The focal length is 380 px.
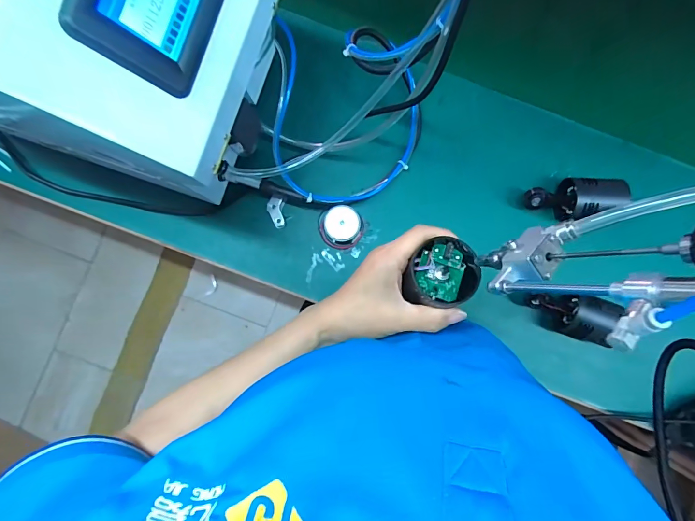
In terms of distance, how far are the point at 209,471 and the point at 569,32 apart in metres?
0.824

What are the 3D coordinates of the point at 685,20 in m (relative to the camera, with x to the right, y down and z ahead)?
(0.536, -0.379, 0.582)

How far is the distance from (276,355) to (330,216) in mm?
204

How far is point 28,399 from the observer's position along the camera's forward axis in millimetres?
1254

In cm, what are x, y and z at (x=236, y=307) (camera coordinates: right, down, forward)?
(-36.1, 15.6, 125.1)

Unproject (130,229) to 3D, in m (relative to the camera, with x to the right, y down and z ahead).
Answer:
(-0.277, -0.040, 0.503)

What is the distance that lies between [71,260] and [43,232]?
0.111 metres

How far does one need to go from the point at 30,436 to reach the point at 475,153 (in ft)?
5.048

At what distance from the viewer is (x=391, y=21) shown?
525 mm

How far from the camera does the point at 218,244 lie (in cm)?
49.8

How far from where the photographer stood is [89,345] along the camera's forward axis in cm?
124.6

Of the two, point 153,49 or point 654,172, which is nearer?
point 153,49

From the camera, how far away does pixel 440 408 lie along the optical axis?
7.10 inches

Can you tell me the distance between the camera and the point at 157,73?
0.903ft

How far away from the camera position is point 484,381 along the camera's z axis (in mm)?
208

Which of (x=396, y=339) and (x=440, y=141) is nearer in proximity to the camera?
(x=396, y=339)

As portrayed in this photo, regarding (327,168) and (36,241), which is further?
(36,241)

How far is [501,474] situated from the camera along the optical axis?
0.505ft

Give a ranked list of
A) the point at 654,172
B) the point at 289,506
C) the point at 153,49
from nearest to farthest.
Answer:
1. the point at 289,506
2. the point at 153,49
3. the point at 654,172

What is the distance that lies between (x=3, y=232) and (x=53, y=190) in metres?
1.045

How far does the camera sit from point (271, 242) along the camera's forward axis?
49.8 centimetres

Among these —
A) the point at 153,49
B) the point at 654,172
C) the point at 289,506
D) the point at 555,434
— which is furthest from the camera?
the point at 654,172

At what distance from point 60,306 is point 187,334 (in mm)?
410
